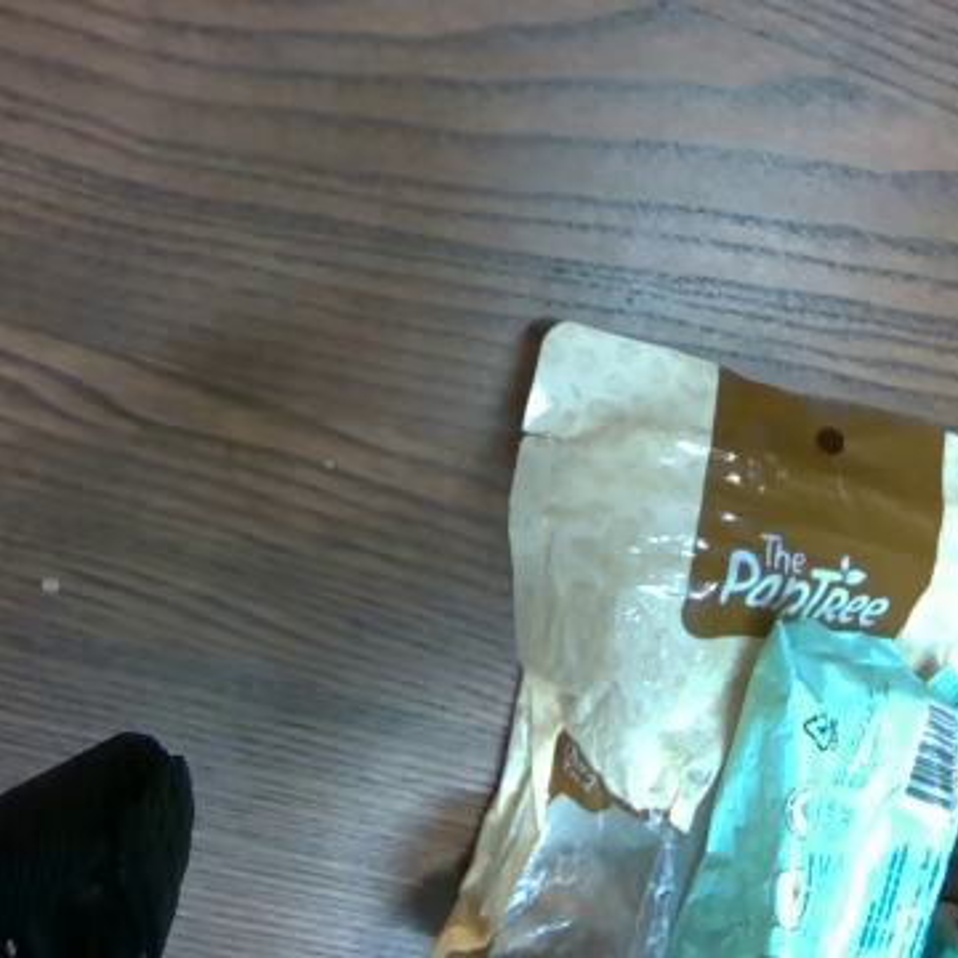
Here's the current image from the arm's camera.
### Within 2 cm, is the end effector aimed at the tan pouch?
No

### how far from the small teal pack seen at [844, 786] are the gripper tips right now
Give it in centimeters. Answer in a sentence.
Right now, the small teal pack seen at [844, 786] is 12.5 cm from the gripper tips.

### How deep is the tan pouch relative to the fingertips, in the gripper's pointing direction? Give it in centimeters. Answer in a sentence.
The along-axis distance from the fingertips to the tan pouch works out to 10.7 cm.

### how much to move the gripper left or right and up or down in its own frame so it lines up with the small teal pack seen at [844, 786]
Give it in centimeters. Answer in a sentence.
The sideways and vertical offset from the gripper's axis to the small teal pack seen at [844, 786] is 5.8 cm to the right and 7.9 cm down.

